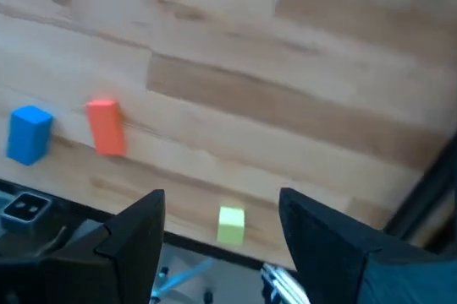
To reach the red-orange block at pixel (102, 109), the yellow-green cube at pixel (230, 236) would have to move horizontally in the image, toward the left.
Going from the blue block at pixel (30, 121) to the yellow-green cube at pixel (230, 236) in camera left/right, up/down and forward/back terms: 22.0 centimeters to the right, 13.2 centimeters down and 2.5 centimeters forward.
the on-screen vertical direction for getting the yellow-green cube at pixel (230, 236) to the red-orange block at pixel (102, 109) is up
